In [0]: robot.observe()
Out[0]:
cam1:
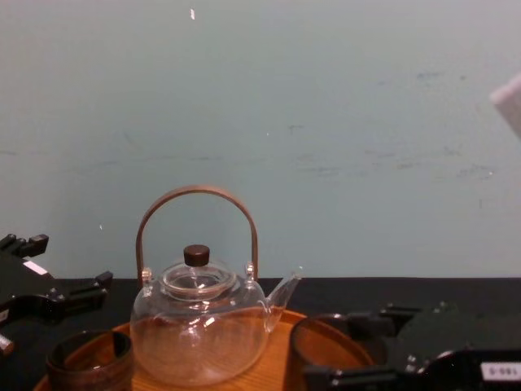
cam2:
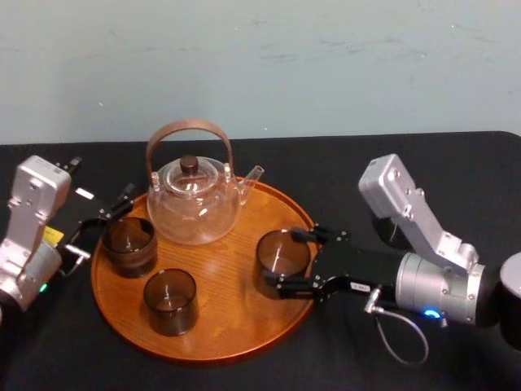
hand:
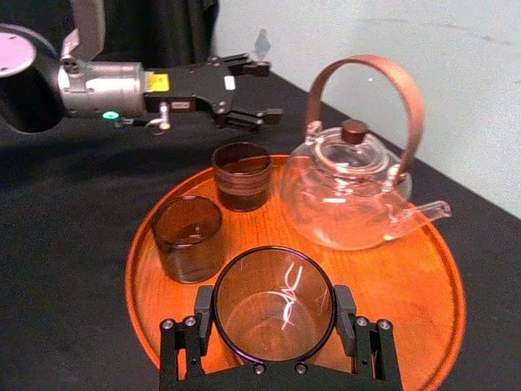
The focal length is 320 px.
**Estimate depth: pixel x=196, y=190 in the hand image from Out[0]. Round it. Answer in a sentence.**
The camera is 43 centimeters from pixel x=196, y=190 in the hand image from Out[0].

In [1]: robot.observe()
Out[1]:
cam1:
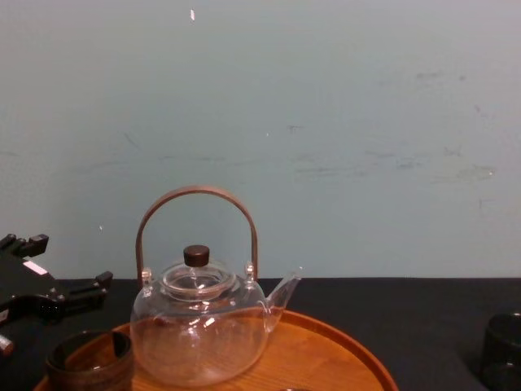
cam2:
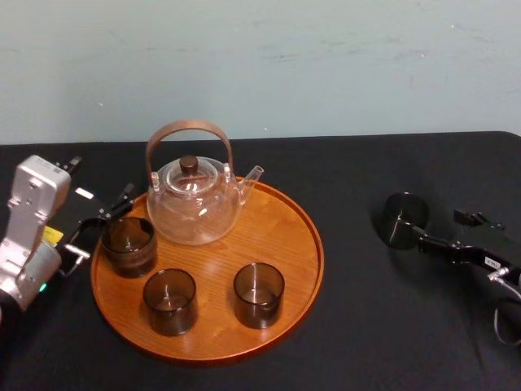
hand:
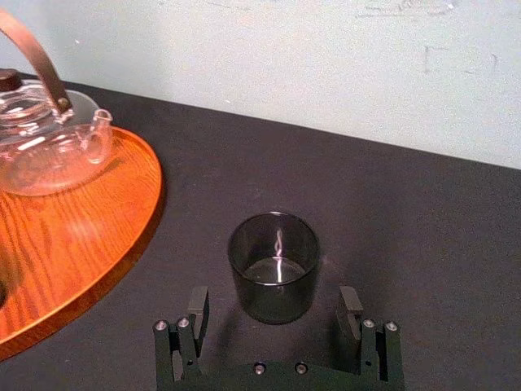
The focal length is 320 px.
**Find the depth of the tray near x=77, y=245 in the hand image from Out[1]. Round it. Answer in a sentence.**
It's roughly 31 centimeters from the lens.

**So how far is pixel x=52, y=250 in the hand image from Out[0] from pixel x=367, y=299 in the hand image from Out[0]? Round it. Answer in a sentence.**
My estimate is 33 centimeters.

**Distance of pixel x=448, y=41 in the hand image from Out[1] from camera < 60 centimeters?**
yes

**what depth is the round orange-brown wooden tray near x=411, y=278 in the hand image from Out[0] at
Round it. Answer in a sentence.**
I'd estimate 32 centimeters.

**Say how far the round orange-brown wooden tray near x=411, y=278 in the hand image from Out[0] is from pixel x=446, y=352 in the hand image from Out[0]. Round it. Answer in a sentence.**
I'd say 8 centimeters.

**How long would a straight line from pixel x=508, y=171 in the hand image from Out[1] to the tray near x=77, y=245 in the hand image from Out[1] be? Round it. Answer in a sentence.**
I'd say 46 centimeters.

